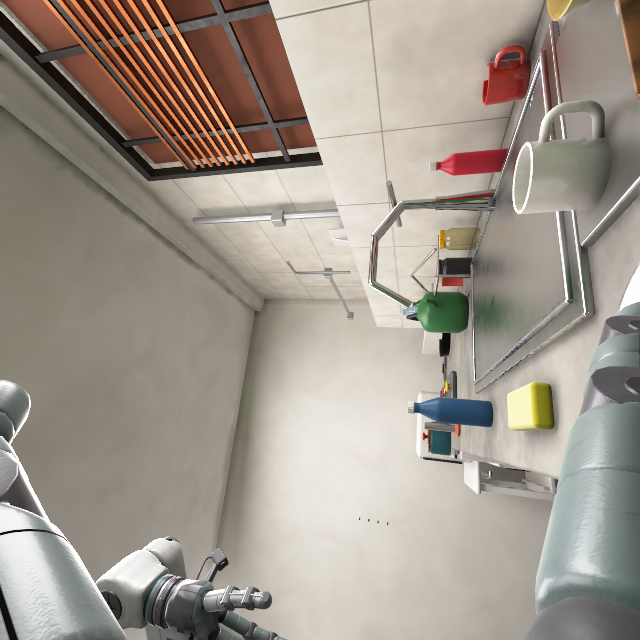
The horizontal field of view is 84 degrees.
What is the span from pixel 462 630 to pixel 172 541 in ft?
9.287

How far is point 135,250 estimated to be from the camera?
207.6 centimetres

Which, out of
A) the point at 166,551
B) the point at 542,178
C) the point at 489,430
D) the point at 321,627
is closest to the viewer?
the point at 542,178

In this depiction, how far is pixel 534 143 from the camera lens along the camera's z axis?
394 mm

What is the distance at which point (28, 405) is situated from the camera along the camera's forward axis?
0.112 metres

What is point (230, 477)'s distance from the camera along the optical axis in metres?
3.167

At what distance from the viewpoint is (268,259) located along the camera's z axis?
2757mm

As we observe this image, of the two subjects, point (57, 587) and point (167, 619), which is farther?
point (167, 619)

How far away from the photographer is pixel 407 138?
36.45 inches

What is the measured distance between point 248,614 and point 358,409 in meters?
1.813

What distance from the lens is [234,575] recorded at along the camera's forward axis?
2912mm

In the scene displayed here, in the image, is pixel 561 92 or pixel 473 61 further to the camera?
pixel 473 61

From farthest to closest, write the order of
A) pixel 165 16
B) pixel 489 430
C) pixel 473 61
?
pixel 165 16, pixel 489 430, pixel 473 61

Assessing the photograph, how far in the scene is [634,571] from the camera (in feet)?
0.121

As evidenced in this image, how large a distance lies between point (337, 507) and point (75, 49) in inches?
122.57

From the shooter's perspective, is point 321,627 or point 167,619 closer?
point 167,619

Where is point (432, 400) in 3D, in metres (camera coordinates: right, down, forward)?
(0.316, 0.226, 0.997)

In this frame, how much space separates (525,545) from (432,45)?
3.060 m

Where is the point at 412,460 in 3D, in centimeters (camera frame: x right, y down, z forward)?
(74.4, 113.0, 285.1)

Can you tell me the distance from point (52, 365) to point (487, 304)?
181.9 centimetres

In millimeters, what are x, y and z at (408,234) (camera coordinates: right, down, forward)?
(341, -329, 1364)

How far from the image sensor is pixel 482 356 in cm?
104.5

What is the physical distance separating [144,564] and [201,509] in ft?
8.511
